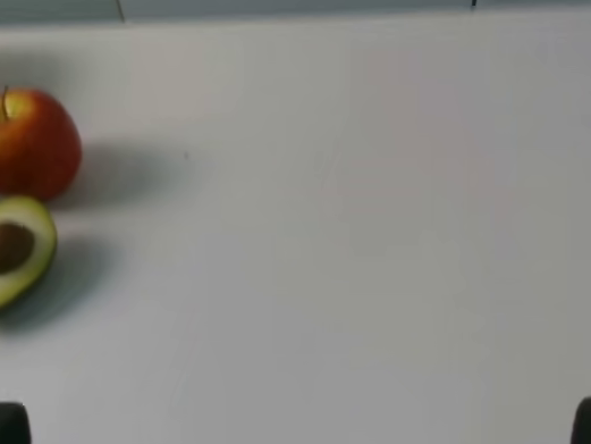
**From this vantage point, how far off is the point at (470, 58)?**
593mm

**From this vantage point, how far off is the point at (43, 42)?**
652mm

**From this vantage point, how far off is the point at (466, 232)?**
466mm

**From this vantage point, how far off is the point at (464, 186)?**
495mm

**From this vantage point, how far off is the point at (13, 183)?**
476mm

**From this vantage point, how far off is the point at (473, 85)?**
569mm

